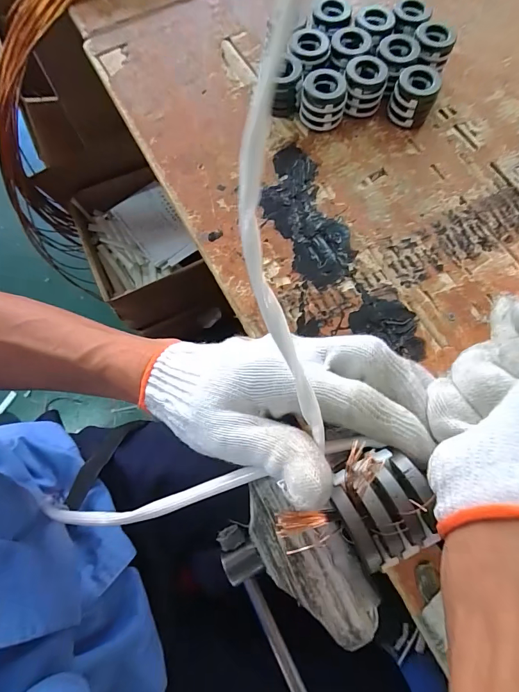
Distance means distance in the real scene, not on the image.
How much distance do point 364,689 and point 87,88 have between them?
1080mm

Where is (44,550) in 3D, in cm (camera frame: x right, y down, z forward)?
(-18.1, 17.2, 31.6)

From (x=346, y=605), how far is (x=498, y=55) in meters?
0.656

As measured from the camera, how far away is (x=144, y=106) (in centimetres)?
46.8

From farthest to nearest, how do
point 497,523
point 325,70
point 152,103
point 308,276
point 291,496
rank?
1. point 152,103
2. point 325,70
3. point 308,276
4. point 291,496
5. point 497,523

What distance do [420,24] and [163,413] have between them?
1.776ft

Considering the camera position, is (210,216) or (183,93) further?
(183,93)

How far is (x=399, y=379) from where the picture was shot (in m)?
0.199

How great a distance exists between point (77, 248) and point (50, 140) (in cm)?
29.0

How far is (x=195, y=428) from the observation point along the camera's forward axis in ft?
0.699

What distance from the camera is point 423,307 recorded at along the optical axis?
379mm

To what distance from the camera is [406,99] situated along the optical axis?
1.399ft

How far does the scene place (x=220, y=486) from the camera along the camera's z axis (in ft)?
0.690

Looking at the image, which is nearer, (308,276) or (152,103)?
(308,276)

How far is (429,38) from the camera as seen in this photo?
17.69 inches

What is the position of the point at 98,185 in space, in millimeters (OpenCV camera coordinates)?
(-401, -399, 934)

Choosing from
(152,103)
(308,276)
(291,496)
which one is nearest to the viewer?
(291,496)

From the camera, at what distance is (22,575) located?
0.931 ft

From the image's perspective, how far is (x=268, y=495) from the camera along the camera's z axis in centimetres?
20.9

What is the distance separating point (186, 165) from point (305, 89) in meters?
0.159

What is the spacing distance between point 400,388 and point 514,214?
34.8 centimetres

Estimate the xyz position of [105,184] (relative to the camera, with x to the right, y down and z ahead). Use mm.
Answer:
(-384, -403, 936)

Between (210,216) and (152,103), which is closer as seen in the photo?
(210,216)
